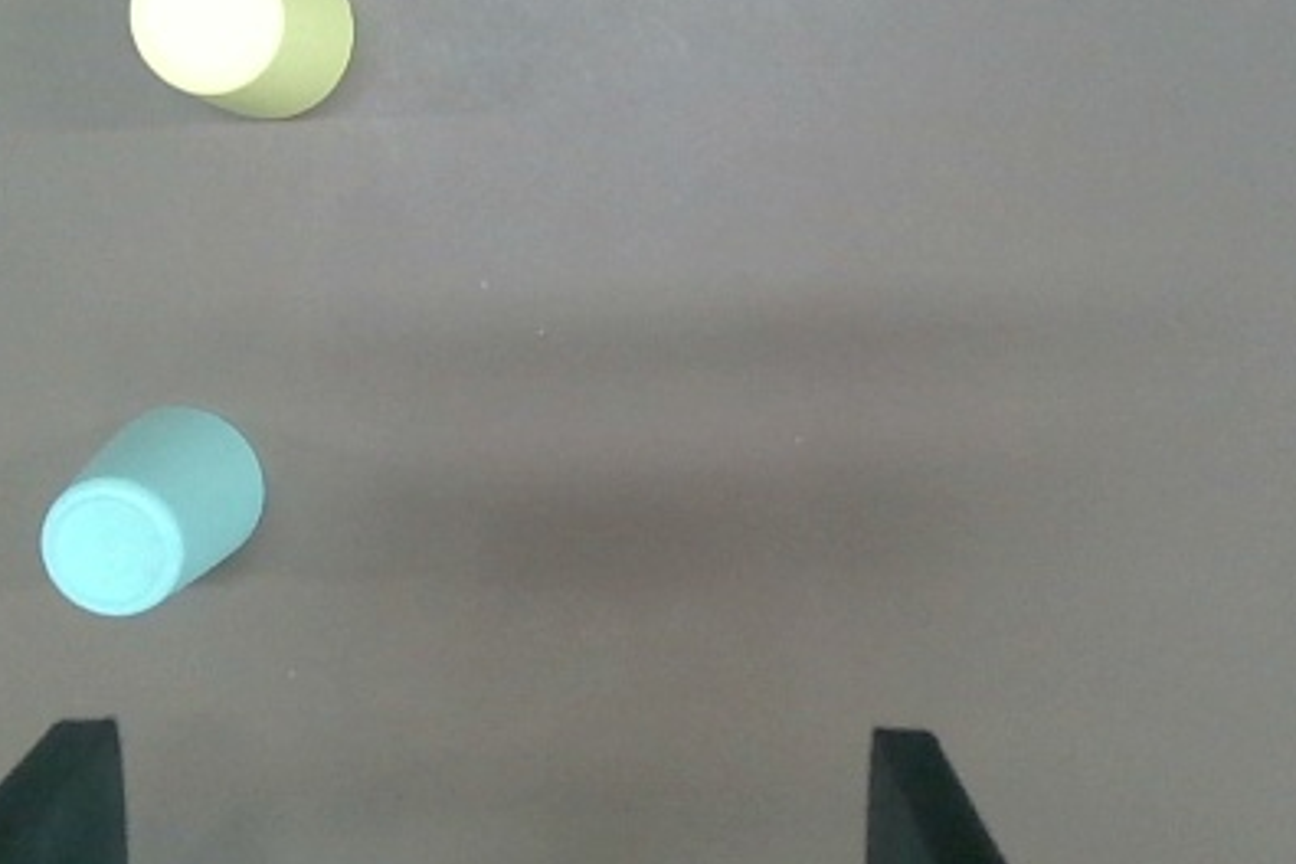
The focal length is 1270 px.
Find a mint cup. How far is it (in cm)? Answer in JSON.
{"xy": [168, 502], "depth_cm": 48.6}
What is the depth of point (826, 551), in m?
0.566
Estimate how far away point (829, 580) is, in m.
0.567
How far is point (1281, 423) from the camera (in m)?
0.553
